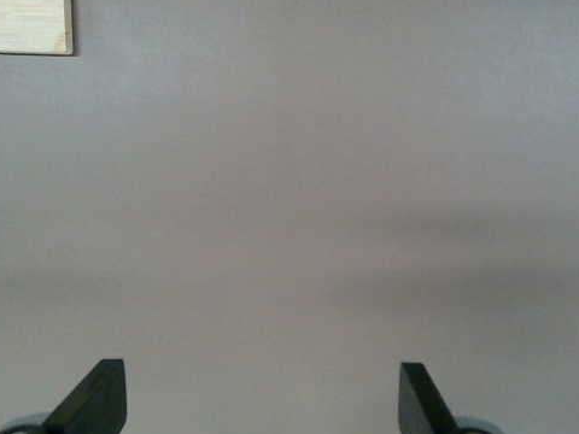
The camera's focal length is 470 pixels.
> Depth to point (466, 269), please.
22.4 inches
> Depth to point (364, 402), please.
24.0 inches
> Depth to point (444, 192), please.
21.7 inches
